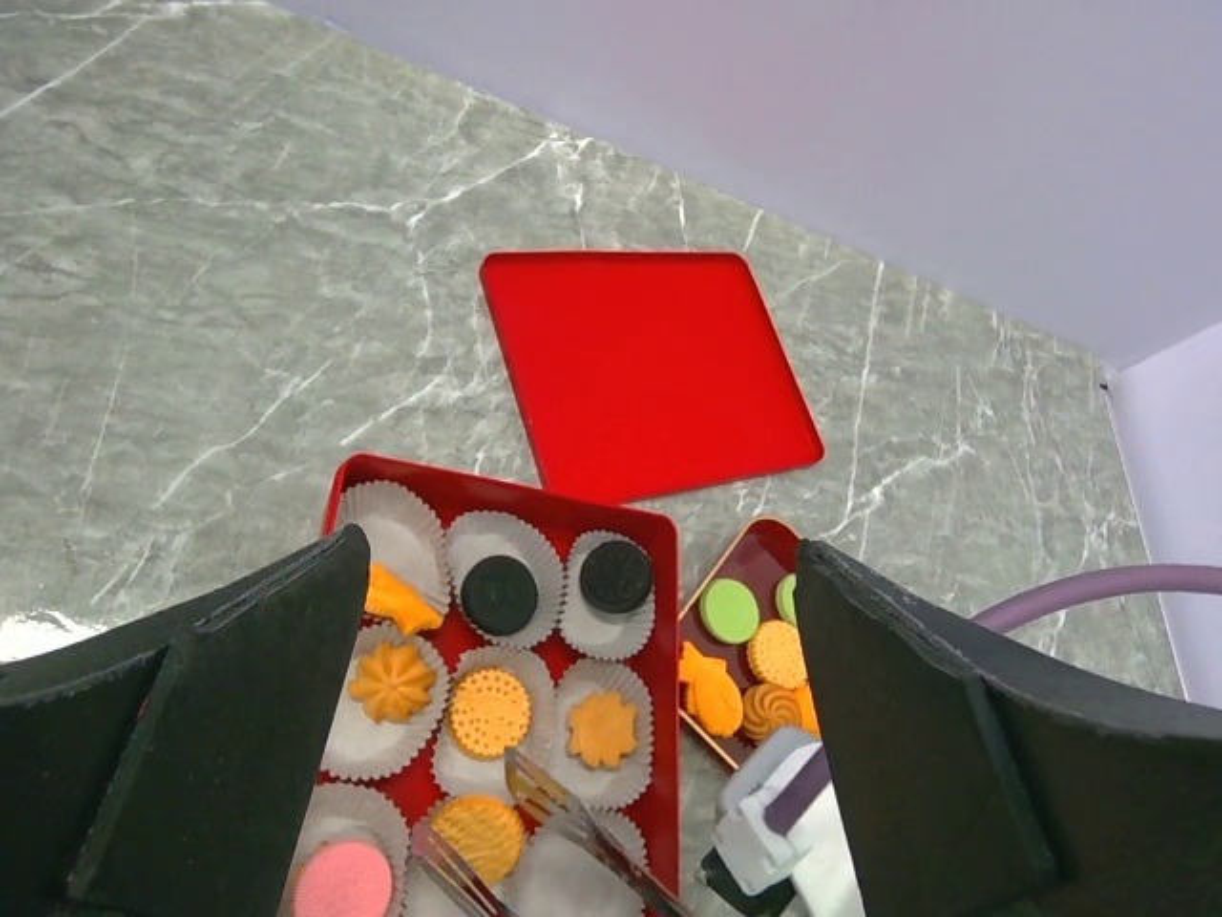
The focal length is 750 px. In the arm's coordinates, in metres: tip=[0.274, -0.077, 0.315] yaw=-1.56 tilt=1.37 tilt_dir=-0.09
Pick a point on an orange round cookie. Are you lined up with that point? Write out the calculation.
Orange round cookie: pixel (478, 835)
Where the gripper would land if lowered vertically: (345, 727)
Error right in the image ≈ 0.068 m
Error up in the image ≈ -0.051 m
Image right, in the arm's axes = (cos(yaw), sin(yaw)) = (cos(-1.56), sin(-1.56)) = (0.011, -1.000)
Image up, in the arm's axes = (-sin(yaw), cos(yaw)) = (1.000, 0.011)
Move = error right × image right + error up × image up = 0.068 × (0.011, -1.000) + (-0.051) × (1.000, 0.011) = (-0.050, -0.069) m
New position = tip + move = (0.274, -0.077) + (-0.050, -0.069) = (0.224, -0.146) m
Length of the move = √((-0.050)² + (-0.069)²) = 0.085 m
Lined up (within 0.02 m)? 0.085 ≥ 0.02, so no
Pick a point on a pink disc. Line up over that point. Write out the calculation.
Pink disc: pixel (348, 883)
Where the gripper would land if lowered vertically: (345, 727)
Error right in the image ≈ 0.009 m
Error up in the image ≈ -0.072 m
Image right, in the arm's axes = (cos(yaw), sin(yaw)) = (cos(-1.56), sin(-1.56)) = (0.011, -1.000)
Image up, in the arm's axes = (-sin(yaw), cos(yaw)) = (1.000, 0.011)
Move = error right × image right + error up × image up = 0.009 × (0.011, -1.000) + (-0.072) × (1.000, 0.011) = (-0.072, -0.010) m
New position = tip + move = (0.274, -0.077) + (-0.072, -0.010) = (0.202, -0.087) m
Length of the move = √((-0.072)² + (-0.010)²) = 0.073 m
Lined up to begin with (within 0.02 m)? 0.073 ≥ 0.02, so no
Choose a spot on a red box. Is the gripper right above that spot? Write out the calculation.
Red box: pixel (663, 631)
Where the gripper would land if lowered vertically: (345, 727)
Error right in the image ≈ 0.168 m
Error up in the image ≈ 0.061 m
Image right, in the arm's axes = (cos(yaw), sin(yaw)) = (cos(-1.56), sin(-1.56)) = (0.011, -1.000)
Image up, in the arm's axes = (-sin(yaw), cos(yaw)) = (1.000, 0.011)
Move = error right × image right + error up × image up = 0.168 × (0.011, -1.000) + 0.061 × (1.000, 0.011) = (0.063, -0.167) m
New position = tip + move = (0.274, -0.077) + (0.063, -0.167) = (0.337, -0.244) m
Length of the move = √(0.063² + (-0.167)²) = 0.178 m
Lined up (within 0.02 m)? 0.178 ≥ 0.02, so no
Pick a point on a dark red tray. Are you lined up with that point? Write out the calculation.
Dark red tray: pixel (749, 551)
Where the gripper would land if lowered vertically: (345, 727)
Error right in the image ≈ 0.260 m
Error up in the image ≈ 0.138 m
Image right, in the arm's axes = (cos(yaw), sin(yaw)) = (cos(-1.56), sin(-1.56)) = (0.011, -1.000)
Image up, in the arm's axes = (-sin(yaw), cos(yaw)) = (1.000, 0.011)
Move = error right × image right + error up × image up = 0.260 × (0.011, -1.000) + 0.138 × (1.000, 0.011) = (0.141, -0.258) m
New position = tip + move = (0.274, -0.077) + (0.141, -0.258) = (0.415, -0.335) m
Length of the move = √(0.141² + (-0.258)²) = 0.294 m
Lined up (within 0.02 m)? 0.294 ≥ 0.02, so no
